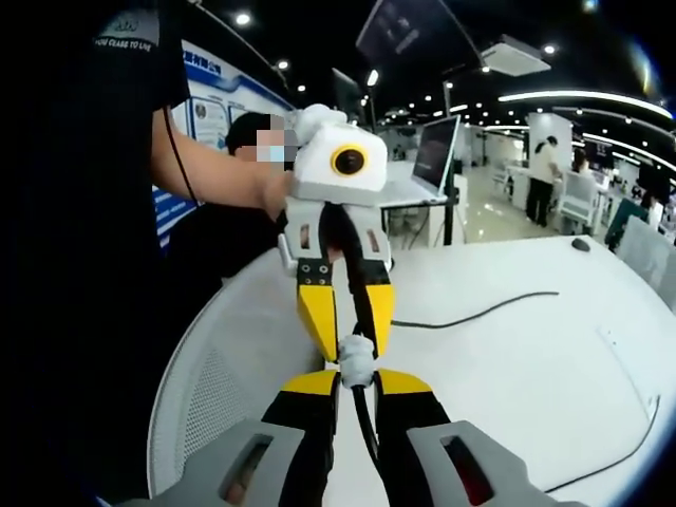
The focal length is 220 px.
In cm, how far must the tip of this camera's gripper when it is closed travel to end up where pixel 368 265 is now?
6.9

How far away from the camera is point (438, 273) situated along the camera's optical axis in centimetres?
51.5

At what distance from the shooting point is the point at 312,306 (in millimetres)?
129

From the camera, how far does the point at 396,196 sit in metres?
0.625

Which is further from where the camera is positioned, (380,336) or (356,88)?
(356,88)

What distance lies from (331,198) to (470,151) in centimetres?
561.6

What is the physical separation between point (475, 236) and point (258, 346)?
2.698m

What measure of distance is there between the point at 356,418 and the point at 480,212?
143.66 inches

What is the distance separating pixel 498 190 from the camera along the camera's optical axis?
3580 millimetres

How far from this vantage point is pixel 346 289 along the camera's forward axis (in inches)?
19.70

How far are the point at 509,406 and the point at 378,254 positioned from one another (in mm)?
290

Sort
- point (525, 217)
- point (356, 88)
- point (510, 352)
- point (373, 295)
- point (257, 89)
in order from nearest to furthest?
point (373, 295)
point (510, 352)
point (356, 88)
point (257, 89)
point (525, 217)

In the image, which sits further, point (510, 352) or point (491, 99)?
point (491, 99)

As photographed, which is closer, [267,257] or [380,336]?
[380,336]

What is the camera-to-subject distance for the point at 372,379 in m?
0.109

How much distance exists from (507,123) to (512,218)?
3.320 meters

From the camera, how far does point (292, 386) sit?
0.080 m

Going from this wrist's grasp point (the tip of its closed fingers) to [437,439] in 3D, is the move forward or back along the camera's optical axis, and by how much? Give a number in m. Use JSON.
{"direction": "back", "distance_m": 0.079}

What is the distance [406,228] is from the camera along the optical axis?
266.8 centimetres

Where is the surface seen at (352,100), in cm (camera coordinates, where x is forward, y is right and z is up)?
(114.9, 2.3, 102.6)

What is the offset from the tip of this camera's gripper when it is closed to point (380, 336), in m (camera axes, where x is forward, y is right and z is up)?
(0.007, 0.016, 0.016)

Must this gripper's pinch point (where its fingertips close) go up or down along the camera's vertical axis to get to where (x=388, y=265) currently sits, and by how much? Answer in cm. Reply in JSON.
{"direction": "up", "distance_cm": 5.9}

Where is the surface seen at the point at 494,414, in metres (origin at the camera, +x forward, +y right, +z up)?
(0.199, 0.197, -0.204)

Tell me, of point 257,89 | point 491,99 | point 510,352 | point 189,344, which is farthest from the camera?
point 491,99

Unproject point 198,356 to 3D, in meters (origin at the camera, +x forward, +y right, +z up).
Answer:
(0.190, -0.166, -0.104)

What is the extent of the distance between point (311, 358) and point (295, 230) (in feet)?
0.858

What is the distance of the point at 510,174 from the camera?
10.137 feet
